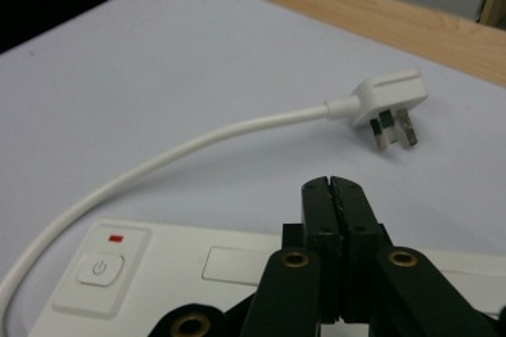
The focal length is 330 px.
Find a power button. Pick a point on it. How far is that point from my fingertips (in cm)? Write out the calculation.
Where the fingertips would meet: pixel (326, 203), depth ≈ 11.2 cm
Power button: pixel (101, 265), depth ≈ 13.6 cm
Ahead = object depth - fingertip depth = 13.6 - 11.2 = 2.4 cm
Right of the fingertips ≈ -9.1 cm
Down from the fingertips ≈ 2.7 cm
Straight-line distance = √(ahead² + right² + down²) = √(2.4² + (-9.1)² + 2.7²) = 9.8 cm
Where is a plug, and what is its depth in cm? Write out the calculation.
Location: (390, 94)
Edges: (372, 79), (386, 146)
Span in the image = √((386 - 372)² + (146 - 79)²) = 68 px
True span ≈ 3.7 cm
Distance = focal length · true span / span in the image = 330 · 3.7 / 68 = 18.0 cm
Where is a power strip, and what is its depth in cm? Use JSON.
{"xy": [147, 268], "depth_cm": 13.5}
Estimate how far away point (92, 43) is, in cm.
29.9
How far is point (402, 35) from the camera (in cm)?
28.8
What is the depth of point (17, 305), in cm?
15.8
